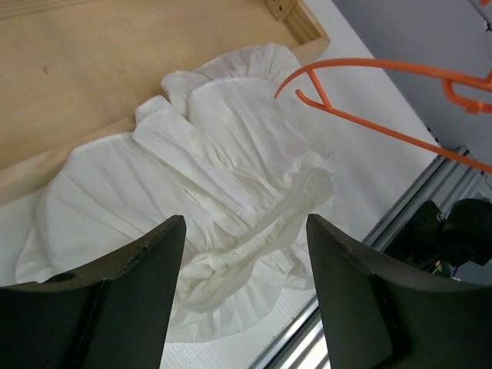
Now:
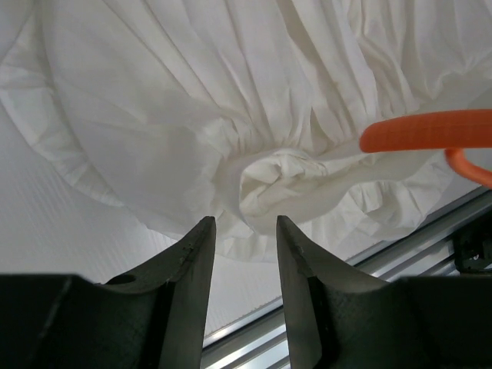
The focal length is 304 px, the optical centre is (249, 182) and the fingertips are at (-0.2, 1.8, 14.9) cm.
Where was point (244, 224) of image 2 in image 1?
[195, 313]
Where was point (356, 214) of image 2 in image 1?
[278, 277]
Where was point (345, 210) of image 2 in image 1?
[268, 277]
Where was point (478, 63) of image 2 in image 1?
[302, 163]
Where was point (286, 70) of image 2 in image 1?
[188, 208]
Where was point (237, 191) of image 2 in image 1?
[184, 290]
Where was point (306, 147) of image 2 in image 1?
[219, 246]
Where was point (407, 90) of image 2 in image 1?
[272, 189]
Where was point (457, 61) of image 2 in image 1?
[289, 167]
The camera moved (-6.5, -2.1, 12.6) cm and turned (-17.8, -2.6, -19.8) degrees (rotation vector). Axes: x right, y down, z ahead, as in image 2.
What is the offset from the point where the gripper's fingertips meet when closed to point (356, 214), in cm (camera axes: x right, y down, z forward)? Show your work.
In image 1: (278, 277)
Lens distortion: small
With the camera's turn undone = (278, 277) rotated by (17.8, 2.6, 19.8) degrees = (273, 188)
Parallax in x = 273 - 356 = -83 px
Pixels from centre = 273 - 249 = 24 px
Depth = (focal length * move right - pixels from centre * move ahead) / parallax = (304 * (-6.5) - 24 * 12.6) / (-83) = (-1976 - 302.4) / (-83) = -2278.4 / (-83) = 27.5 cm
Right of the camera = (x - centre x) * depth / focal length = (356 - 249) * 27.5 / 304 = 9.7 cm
Down from the camera = (y - centre y) * depth / focal length = (214 - 182) * 27.5 / 304 = 2.9 cm
Offset = (right, down, depth) - fingertips = (9.7, 2.9, 27.5) - (-0.2, 1.8, 14.9) = (9.9, 1.1, 12.6) cm
Between the fingers? no
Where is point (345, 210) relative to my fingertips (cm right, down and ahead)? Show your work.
In image 1: (268, 277)
Lens distortion: small
With the camera's turn undone = (268, 277) rotated by (17.8, 2.6, 19.8) degrees = (264, 185)
Parallax in x = 264 - 345 = -81 px
Pixels from centre = 264 - 249 = 15 px
Depth = (focal length * move right - pixels from centre * move ahead) / parallax = (304 * (-6.5) - 15 * 12.6) / (-81) = (-1976 - 189) / (-81) = -2165 / (-81) = 26.7 cm
Right of the camera = (x - centre x) * depth / focal length = (345 - 249) * 26.7 / 304 = 8.4 cm
Down from the camera = (y - centre y) * depth / focal length = (210 - 182) * 26.7 / 304 = 2.5 cm
Offset = (right, down, depth) - fingertips = (8.4, 2.5, 26.7) - (-0.2, 1.8, 14.9) = (8.6, 0.7, 11.8) cm
Between the fingers? no
